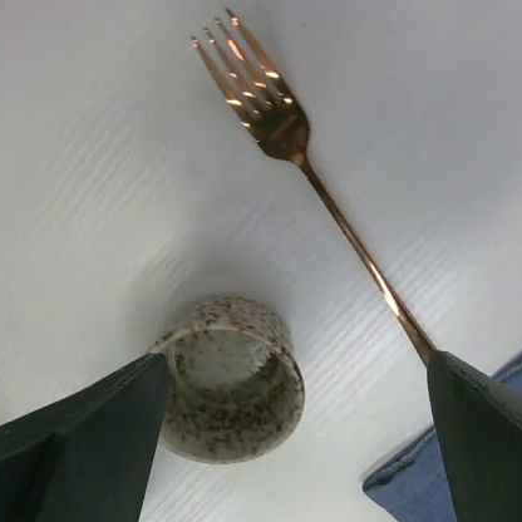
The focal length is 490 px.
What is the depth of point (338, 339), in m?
0.242
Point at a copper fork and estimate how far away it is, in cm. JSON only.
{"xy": [299, 138], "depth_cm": 20.4}
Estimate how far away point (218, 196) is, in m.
0.213
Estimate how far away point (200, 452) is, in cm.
22.1
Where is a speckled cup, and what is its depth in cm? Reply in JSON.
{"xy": [230, 392], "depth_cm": 24.7}
